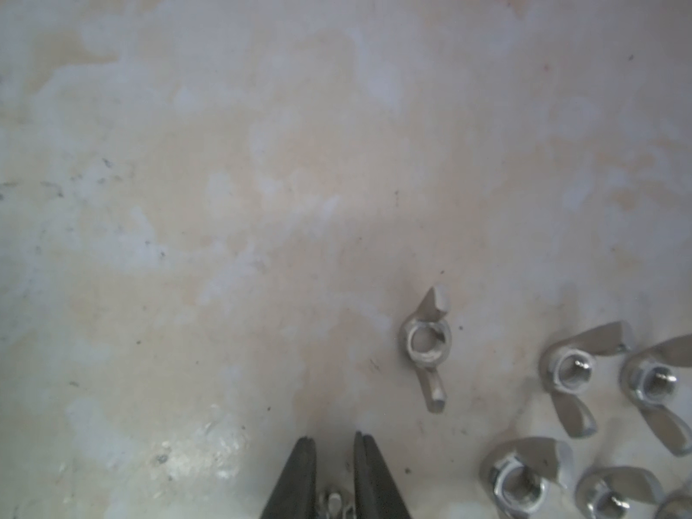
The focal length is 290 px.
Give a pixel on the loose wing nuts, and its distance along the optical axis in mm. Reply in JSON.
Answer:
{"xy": [578, 368], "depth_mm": 95}

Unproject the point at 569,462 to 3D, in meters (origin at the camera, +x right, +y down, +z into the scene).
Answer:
(0.072, 0.061, 0.094)

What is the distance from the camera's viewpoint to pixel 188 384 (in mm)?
87

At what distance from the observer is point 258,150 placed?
0.286 ft

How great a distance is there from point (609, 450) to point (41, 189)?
0.19 m

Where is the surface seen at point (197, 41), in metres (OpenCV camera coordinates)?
(-0.043, -0.059, 0.085)

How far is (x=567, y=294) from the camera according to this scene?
9.5cm

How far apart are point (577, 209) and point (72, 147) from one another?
154mm

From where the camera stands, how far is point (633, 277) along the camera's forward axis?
0.317 feet

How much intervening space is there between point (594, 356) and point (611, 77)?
8.1cm

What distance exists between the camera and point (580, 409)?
0.09 meters

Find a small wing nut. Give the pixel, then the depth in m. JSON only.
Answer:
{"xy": [334, 503], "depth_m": 0.089}

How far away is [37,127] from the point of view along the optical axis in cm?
8.2

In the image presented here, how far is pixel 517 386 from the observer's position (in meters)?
0.09

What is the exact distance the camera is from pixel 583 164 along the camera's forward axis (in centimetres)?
9.4

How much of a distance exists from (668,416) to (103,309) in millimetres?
178
